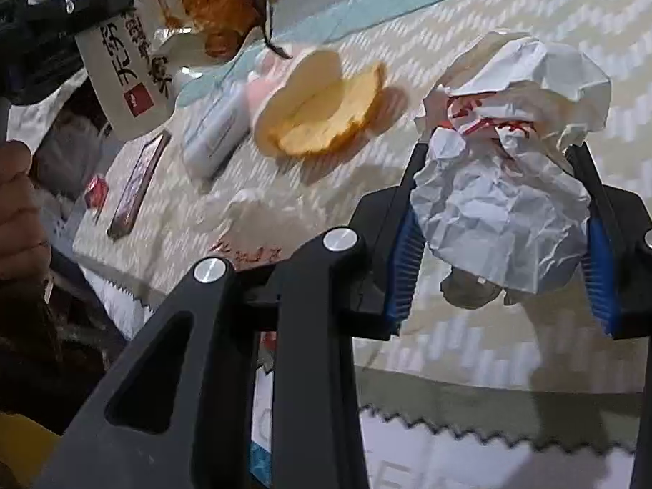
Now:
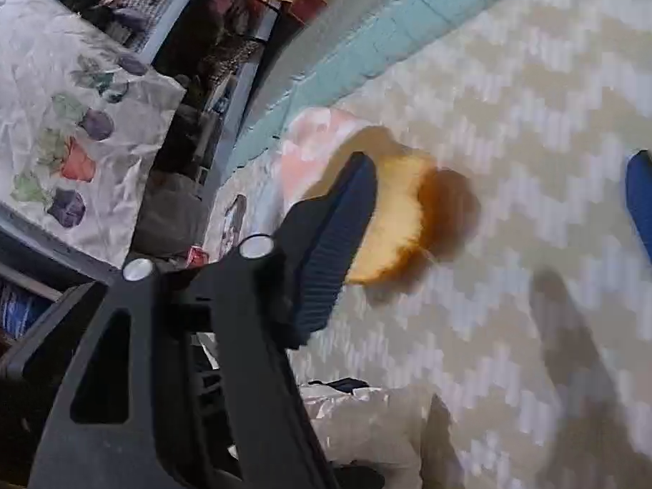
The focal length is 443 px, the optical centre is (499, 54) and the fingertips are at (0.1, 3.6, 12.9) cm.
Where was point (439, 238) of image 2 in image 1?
[378, 124]
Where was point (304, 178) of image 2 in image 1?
[268, 94]
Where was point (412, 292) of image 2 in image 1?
[348, 160]
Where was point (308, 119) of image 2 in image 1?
[270, 58]
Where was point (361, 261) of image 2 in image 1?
[315, 140]
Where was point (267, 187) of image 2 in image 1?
[222, 101]
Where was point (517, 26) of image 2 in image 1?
[460, 12]
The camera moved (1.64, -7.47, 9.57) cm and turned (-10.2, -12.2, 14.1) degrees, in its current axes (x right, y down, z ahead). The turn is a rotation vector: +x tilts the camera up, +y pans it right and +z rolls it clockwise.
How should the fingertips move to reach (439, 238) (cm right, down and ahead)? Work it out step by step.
Match in image 1: (378, 124)
Lens distortion: significant, but it mostly cancels in the depth
With the camera's turn undone = (378, 124) rotated by (10.2, 12.2, -14.1) degrees = (486, 59)
Disparity in y = 59 - 238 = -179 px
Pixels from centre = 59 - 54 = 5 px
Depth = (focal length × move down - pixels from centre × move ahead) / disparity = (443 × (-7.47) - 5 × 9.57) / (-179) = (-3309.21 - 47.85) / (-179) = -3357.06 / (-179) = 18.8 cm
Right of the camera ≈ -2.7 cm
Down from the camera ≈ 8.4 cm
Offset = (right, down, depth) - fingertips = (-2.7, 8.4, 18.8) - (0.1, 3.6, 12.9) = (-2.8, 4.8, 5.9) cm
Between the fingers? no
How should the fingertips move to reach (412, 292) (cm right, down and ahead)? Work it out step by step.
Match in image 1: (348, 160)
Lens distortion: too large to triangulate
Estimated depth ≈ 17.5 cm
Right of the camera ≈ -3.9 cm
Down from the camera ≈ 10.6 cm
Offset = (right, down, depth) - fingertips = (-3.9, 10.6, 17.5) - (0.1, 3.6, 12.9) = (-4.0, 7.0, 4.6) cm
Between the fingers? no
